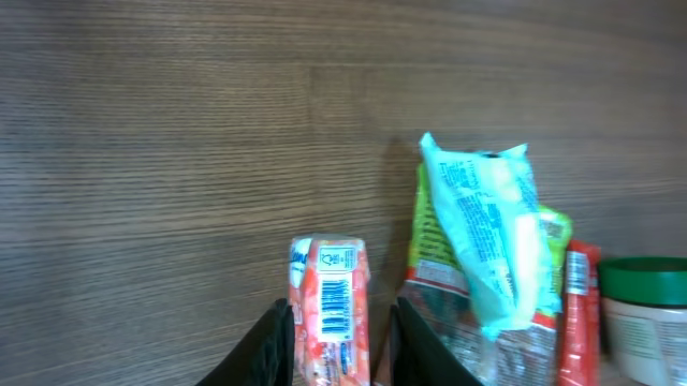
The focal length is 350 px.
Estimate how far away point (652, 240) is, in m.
0.32
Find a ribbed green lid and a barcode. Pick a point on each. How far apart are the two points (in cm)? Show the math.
Ribbed green lid: at (645, 280), depth ≈ 24.3 cm
Barcode: at (575, 264), depth ≈ 27.3 cm
Offset across the image ≈ 3.0 cm
Depth offset = 27.3 − 24.3 = 3.0 cm
Straight-line distance = √(offset across the image² + depth offset²) = √(3.0² + 3.0²) = 4.2 cm
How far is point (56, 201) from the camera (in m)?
0.17
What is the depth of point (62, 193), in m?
0.17
